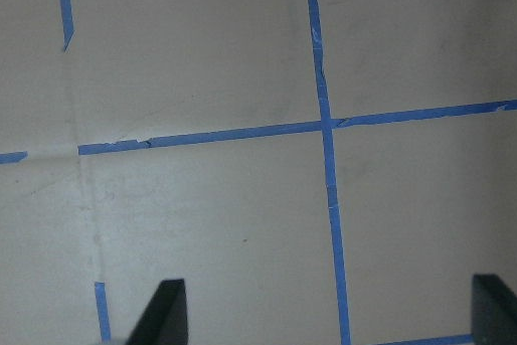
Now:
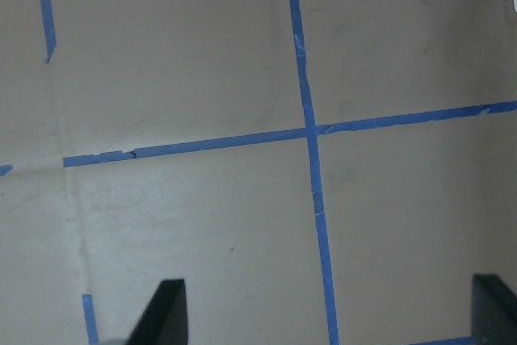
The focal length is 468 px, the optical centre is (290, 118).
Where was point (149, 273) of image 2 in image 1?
[162, 262]
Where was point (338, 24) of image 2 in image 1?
[355, 18]
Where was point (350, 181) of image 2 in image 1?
[364, 175]
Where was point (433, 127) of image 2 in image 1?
[448, 122]
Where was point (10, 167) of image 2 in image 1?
[25, 154]
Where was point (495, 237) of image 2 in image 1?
[508, 234]
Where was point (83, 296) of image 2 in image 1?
[96, 284]
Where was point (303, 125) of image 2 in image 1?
[318, 118]
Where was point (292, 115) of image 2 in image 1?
[307, 107]
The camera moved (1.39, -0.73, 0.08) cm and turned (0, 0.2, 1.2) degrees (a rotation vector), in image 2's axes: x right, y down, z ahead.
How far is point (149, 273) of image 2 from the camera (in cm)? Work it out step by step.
Same point in image 1: (162, 262)
Lens distortion: small
Without the rotation = (162, 262) rotated by (0, -0.2, -1.2) degrees = (163, 265)
Shift in x = 163 - 149 = 14 px
Pixels from centre = 163 - 290 = -127 px
Depth = (focal length × move right - pixels from centre × move ahead) / shift = (468 × 1.39 - (-127) × 0.08) / 14 = (650.52 - (-10.16)) / 14 = 660.68 / 14 = 47.2 cm
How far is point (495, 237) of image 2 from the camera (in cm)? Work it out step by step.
Same point in image 1: (508, 234)
Lens distortion: small
Without the rotation = (508, 234) rotated by (0, -0.2, -1.2) degrees = (508, 229)
Shift in x = 508 - 495 = 13 px
Pixels from centre = 508 - 290 = 218 px
Depth = (focal length × move right - pixels from centre × move ahead) / shift = (468 × 1.39 - 218 × 0.08) / 13 = (650.52 - 17.44) / 13 = 633.08 / 13 = 48.7 cm
